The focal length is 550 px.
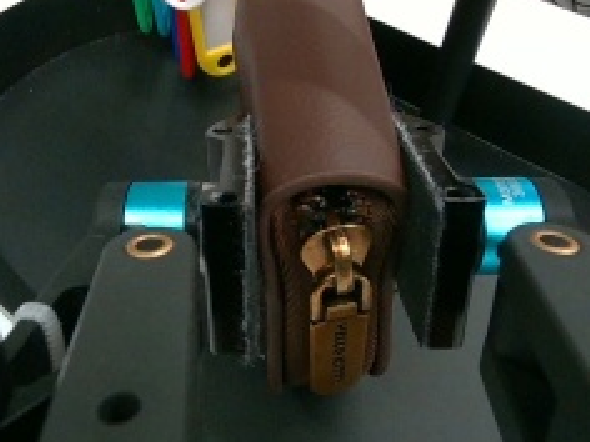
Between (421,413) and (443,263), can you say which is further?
(421,413)

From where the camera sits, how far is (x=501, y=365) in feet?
0.27

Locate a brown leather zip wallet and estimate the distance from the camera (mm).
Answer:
(316, 131), 97 mm

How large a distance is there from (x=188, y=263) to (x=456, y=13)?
0.13 m

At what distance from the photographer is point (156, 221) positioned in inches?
3.37

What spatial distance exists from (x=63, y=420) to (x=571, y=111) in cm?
17.6

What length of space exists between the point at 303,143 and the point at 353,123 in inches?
0.41

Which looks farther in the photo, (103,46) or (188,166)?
(103,46)

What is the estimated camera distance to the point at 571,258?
72mm

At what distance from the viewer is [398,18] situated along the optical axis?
274mm

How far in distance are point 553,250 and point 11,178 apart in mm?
174

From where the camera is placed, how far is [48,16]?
20.6 cm

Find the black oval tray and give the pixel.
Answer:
(33, 156)

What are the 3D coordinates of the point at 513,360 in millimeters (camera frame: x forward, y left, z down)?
(78, -31, 20)

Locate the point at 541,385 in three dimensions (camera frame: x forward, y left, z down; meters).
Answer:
(0.074, -0.033, 0.022)

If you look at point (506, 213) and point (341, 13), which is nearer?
point (506, 213)

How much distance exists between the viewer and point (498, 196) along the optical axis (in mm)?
88

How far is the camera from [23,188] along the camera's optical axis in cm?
18.2

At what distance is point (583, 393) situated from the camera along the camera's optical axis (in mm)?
55
